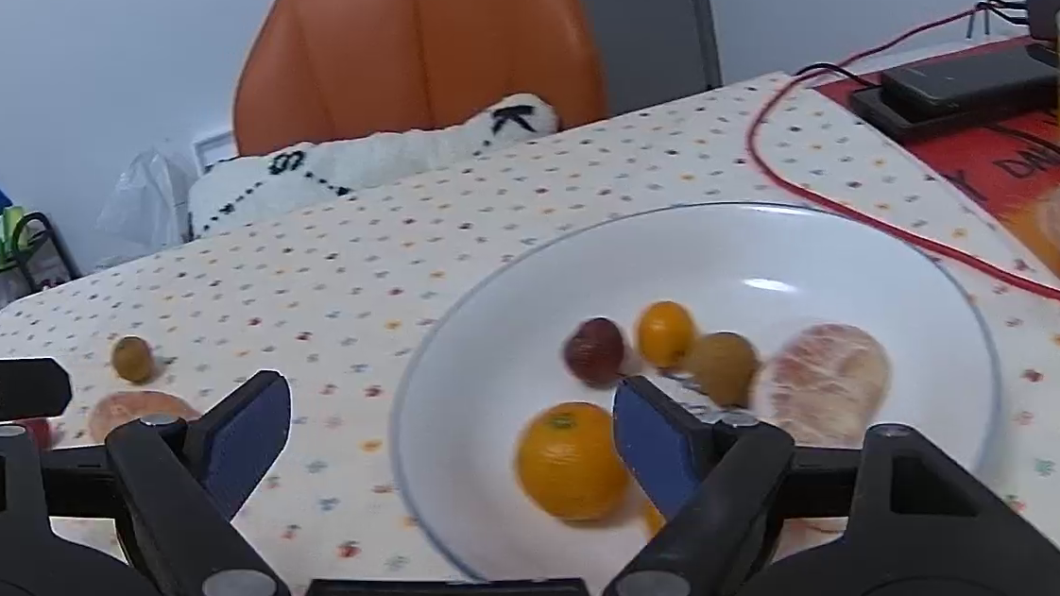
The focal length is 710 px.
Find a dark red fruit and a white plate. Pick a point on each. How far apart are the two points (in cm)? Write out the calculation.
Dark red fruit: at (594, 349), depth ≈ 25.8 cm
White plate: at (901, 255), depth ≈ 22.9 cm
Offset in the image plane ≈ 12.4 cm
Depth offset = 25.8 - 22.9 = 2.9 cm
Straight-line distance = sqrt(offset in the image plane^2 + depth offset^2) = sqrt(12.4^2 + 2.9^2) = 12.7 cm
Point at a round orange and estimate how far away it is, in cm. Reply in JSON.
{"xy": [571, 460], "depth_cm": 20.3}
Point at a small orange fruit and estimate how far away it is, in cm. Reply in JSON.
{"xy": [665, 332], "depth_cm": 25.5}
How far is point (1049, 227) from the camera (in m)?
0.218
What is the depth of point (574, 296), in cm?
29.6
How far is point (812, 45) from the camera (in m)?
1.235
